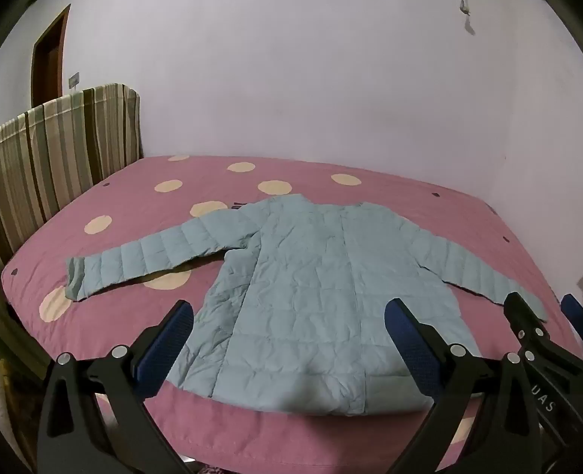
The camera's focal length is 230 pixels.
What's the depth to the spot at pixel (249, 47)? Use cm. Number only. 71.4
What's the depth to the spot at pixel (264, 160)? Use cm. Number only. 94.6
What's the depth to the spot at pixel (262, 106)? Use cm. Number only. 86.2
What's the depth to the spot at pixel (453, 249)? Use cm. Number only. 49.2
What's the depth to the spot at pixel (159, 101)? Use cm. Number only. 88.5
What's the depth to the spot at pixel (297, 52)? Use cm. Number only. 70.9
